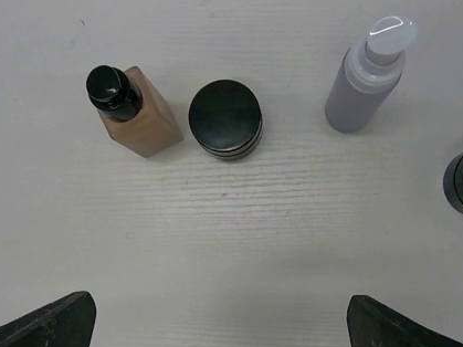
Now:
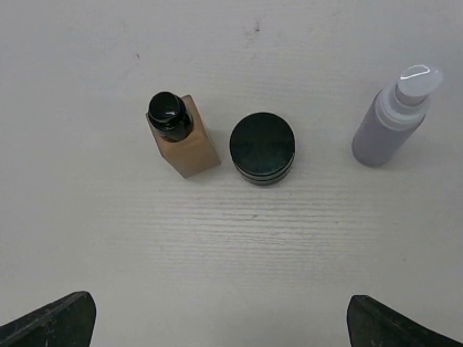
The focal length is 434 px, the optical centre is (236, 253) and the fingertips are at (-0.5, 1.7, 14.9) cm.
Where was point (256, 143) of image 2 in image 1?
[218, 115]
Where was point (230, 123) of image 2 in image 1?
[189, 93]
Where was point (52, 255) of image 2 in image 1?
[12, 250]
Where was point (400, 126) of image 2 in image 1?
[374, 89]
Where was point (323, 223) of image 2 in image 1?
[298, 198]
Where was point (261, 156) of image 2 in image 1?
[224, 130]
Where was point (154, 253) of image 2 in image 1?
[119, 241]
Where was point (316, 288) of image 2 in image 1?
[295, 269]
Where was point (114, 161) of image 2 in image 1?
[67, 144]
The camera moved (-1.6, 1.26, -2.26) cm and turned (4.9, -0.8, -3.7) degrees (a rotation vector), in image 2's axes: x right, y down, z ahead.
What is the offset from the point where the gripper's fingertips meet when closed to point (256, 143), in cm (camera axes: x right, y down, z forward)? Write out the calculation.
In image 1: (218, 115)
Lens distortion: small
Without the rotation = (218, 115) rotated by (-4.9, 0.8, 3.7) degrees = (232, 154)
Shift in x = 232 − 256 = -24 px
Pixels from centre = 232 − 236 = -4 px
Depth = (focal length × move right − pixels from centre × move ahead) ÷ shift = (434 × (-1.6) − (-4) × (-2.26)) ÷ (-24) = (-694.4 − 9.04) ÷ (-24) = -703.44 ÷ (-24) = 29.3 cm
Right of the camera = (x − centre x) × depth ÷ focal length = (256 − 236) × 29.3 ÷ 434 = 1.4 cm
Down from the camera = (y − centre y) × depth ÷ focal length = (143 − 253) × 29.3 ÷ 434 = -7.4 cm
Offset = (right, down, depth) − fingertips = (1.4, -7.4, 29.3) − (-0.5, 1.7, 14.9) = (1.9, -9.1, 14.4) cm
Would closing now pinch that exact spot? no
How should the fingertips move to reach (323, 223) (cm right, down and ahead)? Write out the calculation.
In image 1: (298, 198)
Lens distortion: small
Without the rotation = (298, 198) rotated by (-4.9, 0.8, 3.7) degrees = (306, 240)
Shift in x = 306 − 323 = -17 px
Pixels from centre = 306 − 236 = 70 px
Depth = (focal length × move right − pixels from centre × move ahead) ÷ shift = (434 × (-1.6) − 70 × (-2.26)) ÷ (-17) = (-694.4 − (-158.2)) ÷ (-17) = -536.2 ÷ (-17) = 31.5 cm
Right of the camera = (x − centre x) × depth ÷ focal length = (323 − 236) × 31.5 ÷ 434 = 6.3 cm
Down from the camera = (y − centre y) × depth ÷ focal length = (223 − 253) × 31.5 ÷ 434 = -2.2 cm
Offset = (right, down, depth) − fingertips = (6.3, -2.2, 31.5) − (-0.5, 1.7, 14.9) = (6.8, -3.9, 16.6) cm
Would closing now pinch that exact spot? no
